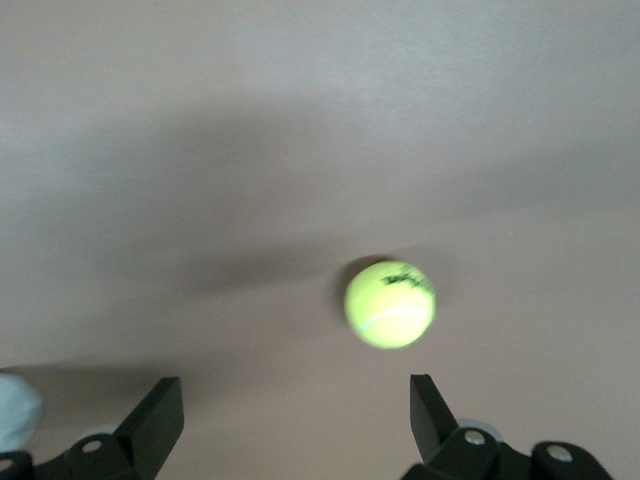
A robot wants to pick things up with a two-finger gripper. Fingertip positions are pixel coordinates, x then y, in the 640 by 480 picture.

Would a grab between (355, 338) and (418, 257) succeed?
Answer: Yes

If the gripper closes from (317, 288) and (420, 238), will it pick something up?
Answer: No

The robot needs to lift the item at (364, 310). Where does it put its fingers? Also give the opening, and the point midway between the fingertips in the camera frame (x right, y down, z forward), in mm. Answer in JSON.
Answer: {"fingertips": [[336, 318], [438, 278]], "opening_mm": 89, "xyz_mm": [53, 47, 316]}

